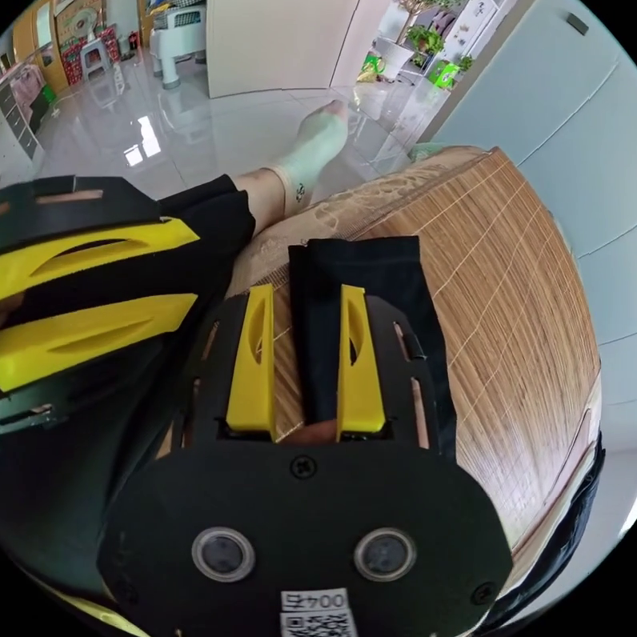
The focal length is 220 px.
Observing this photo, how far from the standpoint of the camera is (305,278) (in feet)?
0.77

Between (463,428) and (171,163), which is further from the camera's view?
(171,163)

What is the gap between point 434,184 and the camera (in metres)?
0.31

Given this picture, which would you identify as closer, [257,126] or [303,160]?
[303,160]

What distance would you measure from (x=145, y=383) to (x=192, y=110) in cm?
178.5

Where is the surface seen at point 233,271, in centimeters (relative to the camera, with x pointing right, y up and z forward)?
(-10.6, 5.7, 26.1)

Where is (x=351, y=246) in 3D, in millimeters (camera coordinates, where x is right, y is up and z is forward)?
(39, 83, 249)

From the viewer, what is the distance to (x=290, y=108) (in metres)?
1.12

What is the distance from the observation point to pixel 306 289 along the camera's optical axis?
9.15 inches

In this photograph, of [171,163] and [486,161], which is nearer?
[486,161]

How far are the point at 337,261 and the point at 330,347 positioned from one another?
0.10 metres

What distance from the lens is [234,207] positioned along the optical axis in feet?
0.81

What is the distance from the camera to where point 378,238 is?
257mm

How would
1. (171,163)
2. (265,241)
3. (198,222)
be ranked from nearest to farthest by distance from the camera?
(198,222) < (265,241) < (171,163)

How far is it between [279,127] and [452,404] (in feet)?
5.20

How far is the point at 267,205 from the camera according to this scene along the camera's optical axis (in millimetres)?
292

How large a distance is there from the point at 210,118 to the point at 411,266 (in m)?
1.62

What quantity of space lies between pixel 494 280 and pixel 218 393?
0.41 meters

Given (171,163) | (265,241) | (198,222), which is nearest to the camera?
(198,222)

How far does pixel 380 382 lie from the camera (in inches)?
2.89

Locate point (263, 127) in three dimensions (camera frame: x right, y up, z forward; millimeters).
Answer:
(-335, 1170, 1040)

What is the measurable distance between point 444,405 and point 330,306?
0.19 meters

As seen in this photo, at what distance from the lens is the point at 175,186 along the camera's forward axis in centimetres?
85.9
